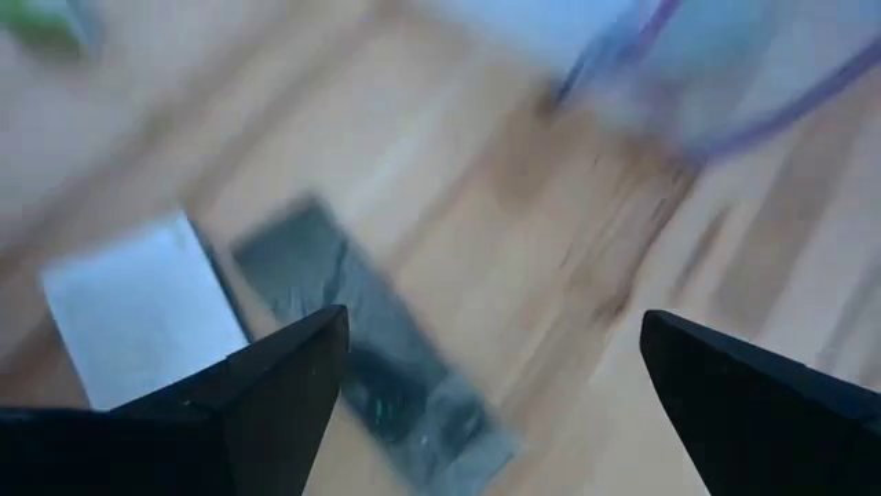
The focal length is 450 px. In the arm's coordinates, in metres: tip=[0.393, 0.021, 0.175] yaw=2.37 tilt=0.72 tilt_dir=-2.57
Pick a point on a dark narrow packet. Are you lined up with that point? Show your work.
Dark narrow packet: at (373, 360)
Going straight down, the gripper lands at: (406, 381)
Gap right in the image ≈ -0.020 m
Gap up in the image ≈ 0.012 m
Image right, in the arm's axes = (cos(yaw), sin(yaw)) = (cos(2.37), sin(2.37)) = (-0.717, 0.697)
Image up, in the arm's axes = (-sin(yaw), cos(yaw)) = (-0.697, -0.717)
Move = gap right × image right + gap up × image up = -0.020 × (-0.717, 0.697) + 0.012 × (-0.697, -0.717) = (0.006, -0.023) m
Goal = tip + move = (0.393, 0.021) + (0.006, -0.023) = (0.399, -0.002) m
Length of the move = √(0.006² + (-0.023)²) = 0.024 m
Lined up (within 0.02 m)? 0.024 ≥ 0.02, so no
